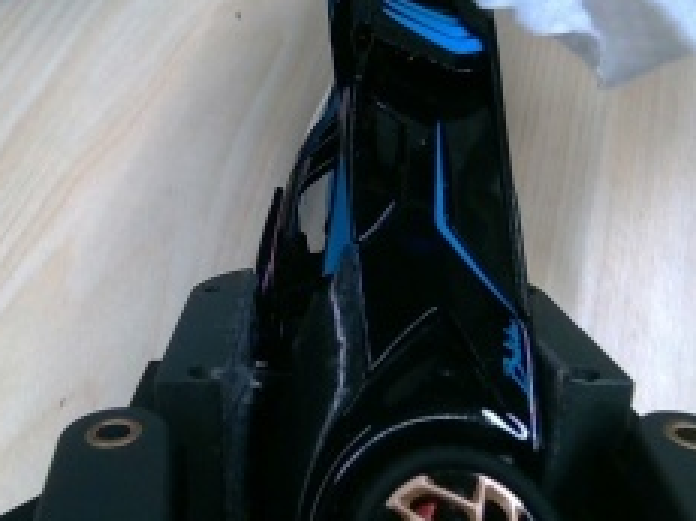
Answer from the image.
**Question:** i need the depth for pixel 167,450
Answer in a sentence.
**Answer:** The estimated depth of pixel 167,450 from the camera is 6.6 centimeters.

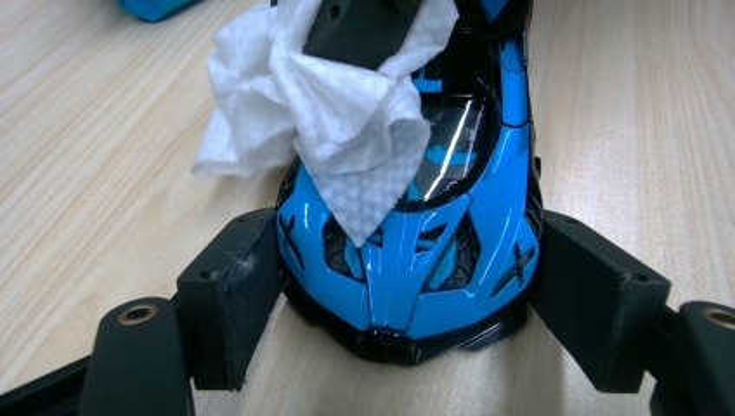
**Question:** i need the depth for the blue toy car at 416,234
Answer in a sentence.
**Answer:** The estimated depth of the blue toy car at 416,234 from the camera is 7.9 centimeters.

